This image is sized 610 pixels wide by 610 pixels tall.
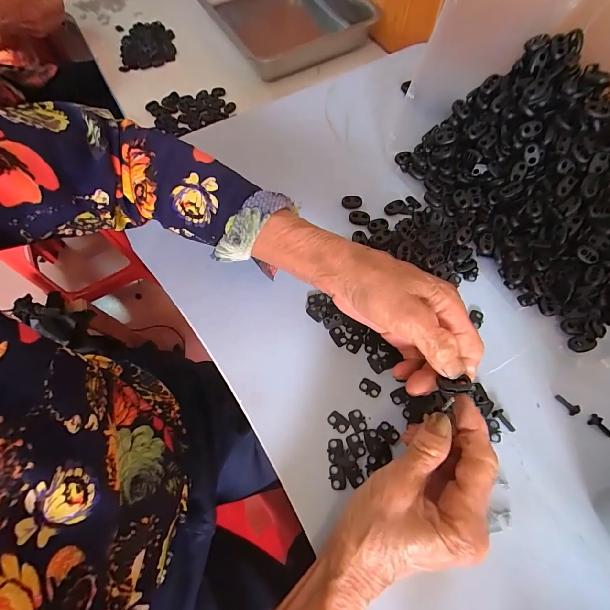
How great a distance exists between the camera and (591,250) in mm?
304

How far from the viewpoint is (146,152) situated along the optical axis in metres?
0.251

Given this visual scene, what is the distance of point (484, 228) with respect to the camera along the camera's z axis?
0.320 meters

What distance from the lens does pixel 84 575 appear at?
0.239 metres

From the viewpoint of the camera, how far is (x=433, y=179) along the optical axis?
358 millimetres

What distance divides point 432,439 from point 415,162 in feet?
0.945

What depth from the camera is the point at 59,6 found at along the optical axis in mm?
528

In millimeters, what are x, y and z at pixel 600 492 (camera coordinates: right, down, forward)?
(229, 145, 254)

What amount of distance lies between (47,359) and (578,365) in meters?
0.420

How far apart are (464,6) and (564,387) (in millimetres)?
359

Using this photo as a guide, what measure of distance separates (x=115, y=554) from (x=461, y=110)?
1.732 ft

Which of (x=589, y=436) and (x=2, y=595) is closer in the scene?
(x=2, y=595)

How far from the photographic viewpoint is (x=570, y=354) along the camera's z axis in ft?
0.945

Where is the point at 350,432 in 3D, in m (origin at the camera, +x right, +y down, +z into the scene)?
(0.038, 0.107, 0.275)

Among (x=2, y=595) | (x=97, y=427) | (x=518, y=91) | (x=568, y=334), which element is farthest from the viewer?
(x=518, y=91)

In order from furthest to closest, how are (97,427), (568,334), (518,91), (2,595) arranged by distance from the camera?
1. (518,91)
2. (568,334)
3. (97,427)
4. (2,595)

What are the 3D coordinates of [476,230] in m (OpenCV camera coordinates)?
(0.169, -0.073, 0.323)

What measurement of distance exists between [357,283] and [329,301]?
0.329 ft

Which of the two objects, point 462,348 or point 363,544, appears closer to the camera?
point 363,544

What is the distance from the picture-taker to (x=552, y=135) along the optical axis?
31.6 cm

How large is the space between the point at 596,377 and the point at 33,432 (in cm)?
42.7

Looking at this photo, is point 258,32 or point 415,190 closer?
point 415,190

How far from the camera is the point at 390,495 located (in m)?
0.196
